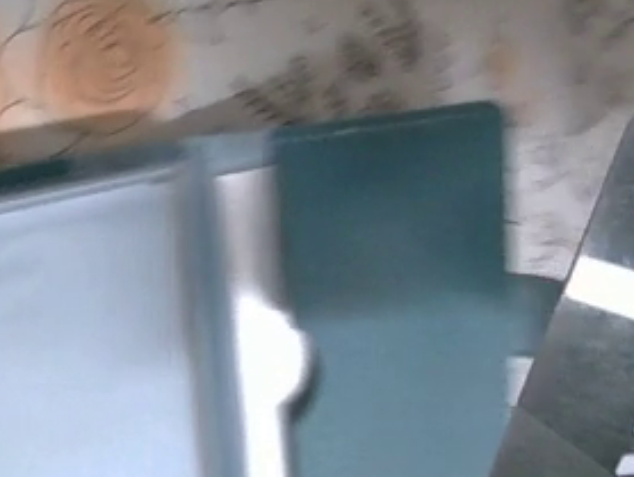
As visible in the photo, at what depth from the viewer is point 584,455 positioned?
0.14 meters

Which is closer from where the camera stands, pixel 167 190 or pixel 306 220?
pixel 167 190

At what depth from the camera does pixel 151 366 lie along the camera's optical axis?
16.9 centimetres

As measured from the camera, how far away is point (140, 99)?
0.554ft

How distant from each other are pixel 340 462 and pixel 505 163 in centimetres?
8.1

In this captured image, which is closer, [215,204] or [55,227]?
[55,227]

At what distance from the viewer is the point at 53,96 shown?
0.513 ft

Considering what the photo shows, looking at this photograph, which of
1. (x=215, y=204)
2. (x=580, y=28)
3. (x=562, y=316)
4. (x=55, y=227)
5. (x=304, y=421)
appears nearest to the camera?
(x=562, y=316)

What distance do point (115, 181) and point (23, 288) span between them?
25mm

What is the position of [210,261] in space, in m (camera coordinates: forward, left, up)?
(0.176, 0.021, -0.004)

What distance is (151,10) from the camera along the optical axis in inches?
6.59

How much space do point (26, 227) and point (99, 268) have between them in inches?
0.66

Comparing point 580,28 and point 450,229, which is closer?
point 450,229

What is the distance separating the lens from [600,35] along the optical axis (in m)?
0.28

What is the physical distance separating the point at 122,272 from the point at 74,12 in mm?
48

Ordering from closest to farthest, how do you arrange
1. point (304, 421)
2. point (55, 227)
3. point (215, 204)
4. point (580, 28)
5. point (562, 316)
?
point (562, 316)
point (55, 227)
point (215, 204)
point (304, 421)
point (580, 28)

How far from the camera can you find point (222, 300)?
180 millimetres

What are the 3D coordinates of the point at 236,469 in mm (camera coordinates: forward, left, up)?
(192, 18, -50)

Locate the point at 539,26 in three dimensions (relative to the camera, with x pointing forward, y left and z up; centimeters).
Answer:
(25.4, -6.0, 5.9)

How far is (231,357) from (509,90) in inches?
4.51

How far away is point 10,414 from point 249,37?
0.09 metres

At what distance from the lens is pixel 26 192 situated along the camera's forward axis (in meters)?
0.15

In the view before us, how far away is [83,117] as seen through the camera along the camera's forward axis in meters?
0.16
